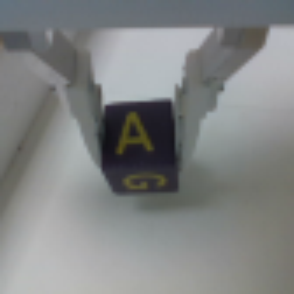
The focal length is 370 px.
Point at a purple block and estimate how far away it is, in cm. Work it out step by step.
Pixel: (145, 148)
Edge pixels: (103, 147), (173, 147)
Size in the image = 173 - 103 = 70 px
Real size ≈ 3.4 cm
Depth = focal length * real size / size in the image = 370 * 3.4 / 70 = 18.0 cm
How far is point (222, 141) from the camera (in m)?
0.23
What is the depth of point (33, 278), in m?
0.21
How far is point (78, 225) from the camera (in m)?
0.22
